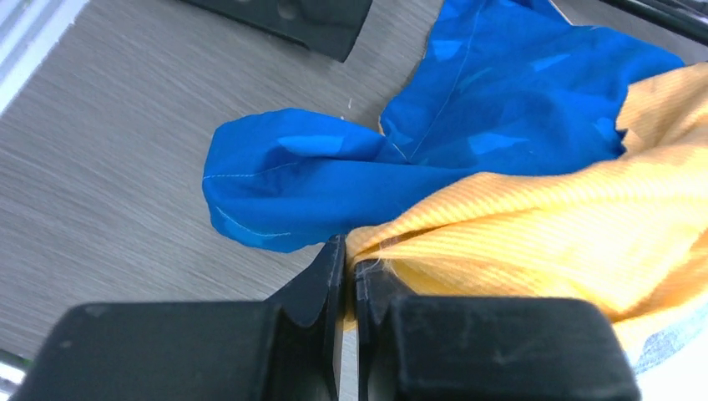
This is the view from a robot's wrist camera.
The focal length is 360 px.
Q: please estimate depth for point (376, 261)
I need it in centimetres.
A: 11.3 centimetres
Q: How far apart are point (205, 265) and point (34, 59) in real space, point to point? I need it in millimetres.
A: 226 millimetres
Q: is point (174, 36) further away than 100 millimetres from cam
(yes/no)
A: Yes
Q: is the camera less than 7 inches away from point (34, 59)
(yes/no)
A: No
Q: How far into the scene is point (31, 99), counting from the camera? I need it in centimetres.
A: 30.1 centimetres
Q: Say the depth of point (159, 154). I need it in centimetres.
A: 32.2 centimetres
